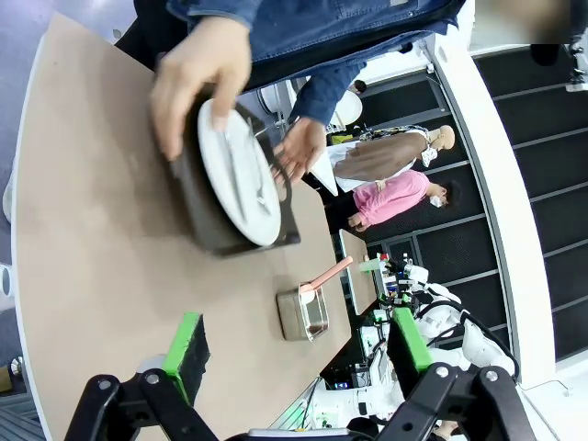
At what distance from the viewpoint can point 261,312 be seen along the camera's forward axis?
60.6 cm

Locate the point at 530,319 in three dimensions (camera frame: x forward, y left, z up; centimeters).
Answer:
(345.8, -308.7, -121.9)

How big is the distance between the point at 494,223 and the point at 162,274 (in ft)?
14.617

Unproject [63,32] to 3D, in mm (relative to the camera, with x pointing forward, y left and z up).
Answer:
(283, 276, 232)

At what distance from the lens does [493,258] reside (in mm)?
3985

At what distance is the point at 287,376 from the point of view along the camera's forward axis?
0.633m

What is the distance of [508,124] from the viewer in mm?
3728

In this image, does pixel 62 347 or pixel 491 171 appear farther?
pixel 491 171

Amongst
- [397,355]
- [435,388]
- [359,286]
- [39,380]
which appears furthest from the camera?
[359,286]

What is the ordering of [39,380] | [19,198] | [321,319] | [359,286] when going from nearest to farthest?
[39,380] < [19,198] < [321,319] < [359,286]

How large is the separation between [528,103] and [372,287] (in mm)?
3477

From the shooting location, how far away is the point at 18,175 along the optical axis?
0.223 metres

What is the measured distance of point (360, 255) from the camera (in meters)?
2.694

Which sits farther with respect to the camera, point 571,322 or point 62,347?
point 571,322

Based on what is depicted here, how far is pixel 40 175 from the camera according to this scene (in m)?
0.248

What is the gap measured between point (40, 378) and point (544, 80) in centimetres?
548.3

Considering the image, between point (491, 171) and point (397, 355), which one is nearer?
point (397, 355)

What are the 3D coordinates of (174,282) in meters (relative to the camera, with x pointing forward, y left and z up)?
(0.404, 0.153, -0.073)

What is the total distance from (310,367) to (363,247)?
224.3 centimetres

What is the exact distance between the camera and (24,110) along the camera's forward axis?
0.233 m

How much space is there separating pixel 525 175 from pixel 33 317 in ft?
15.700

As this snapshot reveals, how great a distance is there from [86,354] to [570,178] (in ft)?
16.518

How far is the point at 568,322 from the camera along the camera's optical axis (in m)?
3.241
